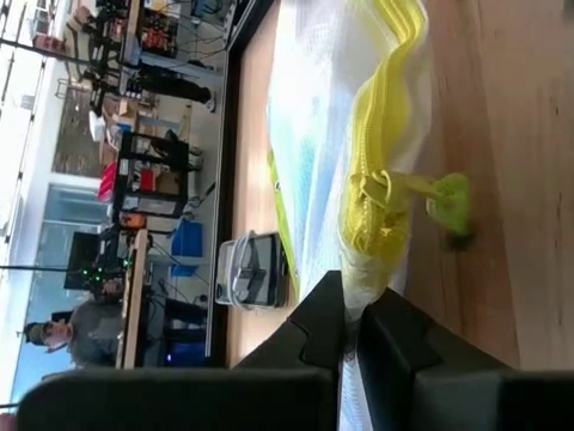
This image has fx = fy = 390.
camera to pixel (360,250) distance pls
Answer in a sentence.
Along the camera's viewing axis, pixel (360,250) is 7.5 cm out.

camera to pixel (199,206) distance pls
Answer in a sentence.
Along the camera's viewing axis, pixel (199,206) is 413.9 cm out.

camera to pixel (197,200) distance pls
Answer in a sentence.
Along the camera's viewing axis, pixel (197,200) is 416.2 cm out.

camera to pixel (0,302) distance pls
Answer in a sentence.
Along the camera's viewing axis, pixel (0,302) is 327.6 cm out.

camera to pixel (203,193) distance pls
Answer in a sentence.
Along the camera's viewing axis, pixel (203,193) is 403.1 cm out.

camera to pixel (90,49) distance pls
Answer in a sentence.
Along the camera's viewing axis, pixel (90,49) is 318.9 cm out.

